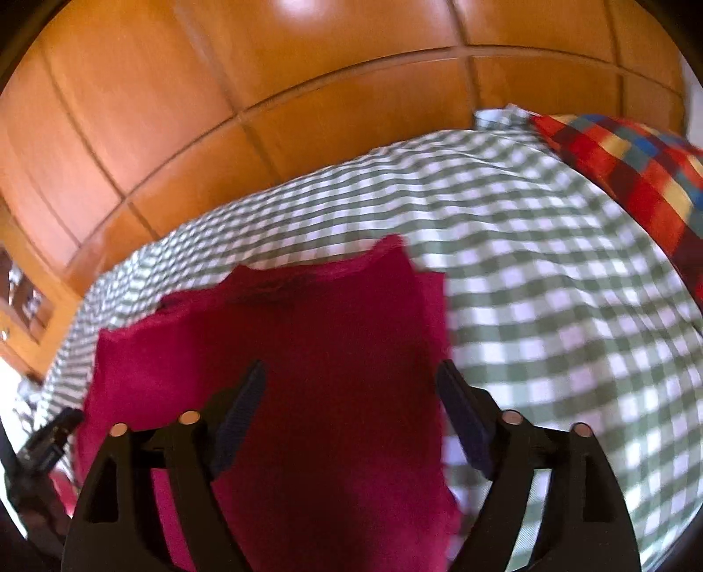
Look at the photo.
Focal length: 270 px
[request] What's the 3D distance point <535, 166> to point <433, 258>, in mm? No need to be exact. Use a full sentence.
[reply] distance from point <535, 166> to point <433, 258> is roughly 181 millimeters
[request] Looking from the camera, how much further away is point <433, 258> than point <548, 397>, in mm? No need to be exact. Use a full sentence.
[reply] The distance from the camera to point <433, 258> exceeds that to point <548, 397> by 93 millimeters.
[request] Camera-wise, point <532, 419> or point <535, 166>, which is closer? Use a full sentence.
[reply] Looking at point <532, 419> and point <535, 166>, the camera sits closer to point <532, 419>.
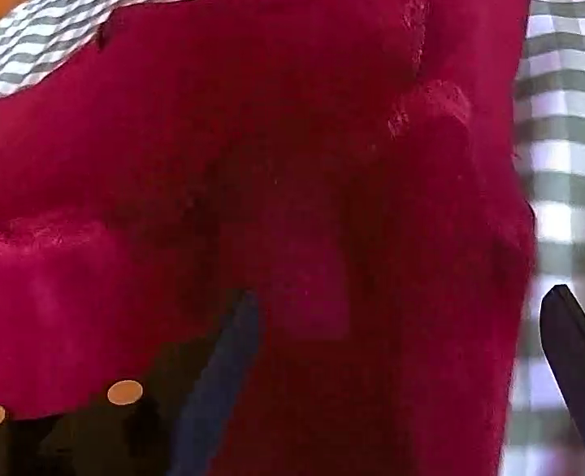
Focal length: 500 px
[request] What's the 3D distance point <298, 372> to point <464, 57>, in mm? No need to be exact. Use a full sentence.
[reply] distance from point <298, 372> to point <464, 57> is roughly 126 millimeters
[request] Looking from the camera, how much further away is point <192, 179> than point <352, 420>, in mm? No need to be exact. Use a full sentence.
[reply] The distance from the camera to point <192, 179> exceeds that to point <352, 420> by 73 millimeters.
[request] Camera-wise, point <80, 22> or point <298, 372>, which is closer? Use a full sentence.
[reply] Looking at point <80, 22> and point <298, 372>, the camera sits closer to point <298, 372>.
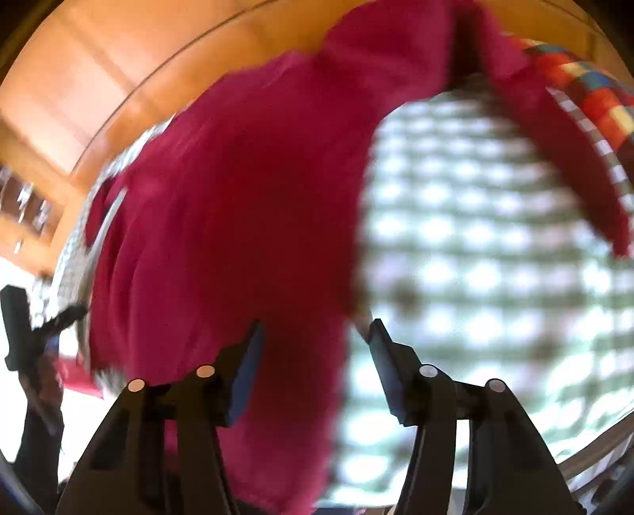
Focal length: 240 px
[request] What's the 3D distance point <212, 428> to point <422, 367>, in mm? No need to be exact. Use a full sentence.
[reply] distance from point <212, 428> to point <422, 367> is roughly 72 millimeters
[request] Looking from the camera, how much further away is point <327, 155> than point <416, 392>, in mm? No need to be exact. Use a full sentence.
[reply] The distance from the camera to point <327, 155> exceeds that to point <416, 392> by 109 millimeters.
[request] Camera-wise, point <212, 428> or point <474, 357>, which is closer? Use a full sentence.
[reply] Looking at point <212, 428> and point <474, 357>, the camera sits closer to point <212, 428>.
